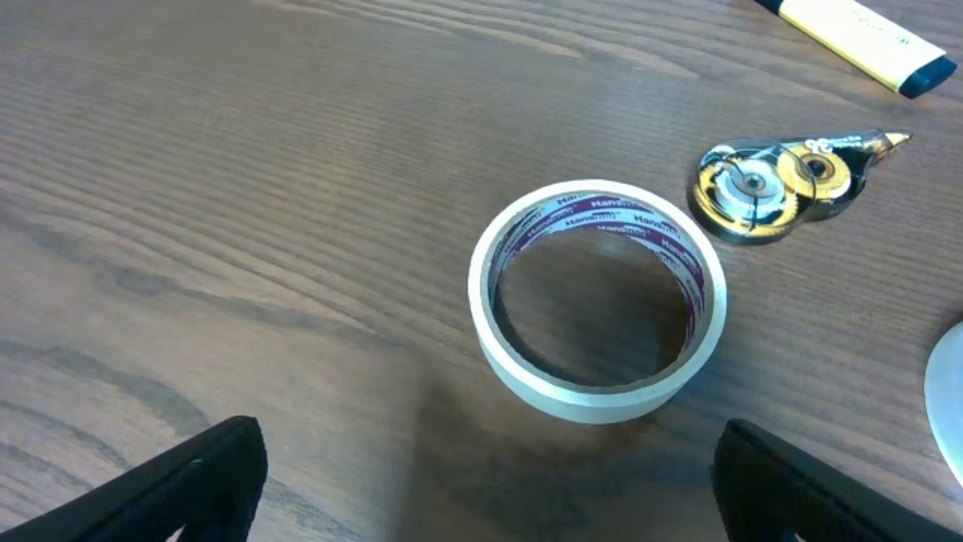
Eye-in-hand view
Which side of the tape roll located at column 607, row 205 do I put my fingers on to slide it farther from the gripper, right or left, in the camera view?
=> left
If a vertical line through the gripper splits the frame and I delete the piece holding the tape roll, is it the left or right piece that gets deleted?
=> right
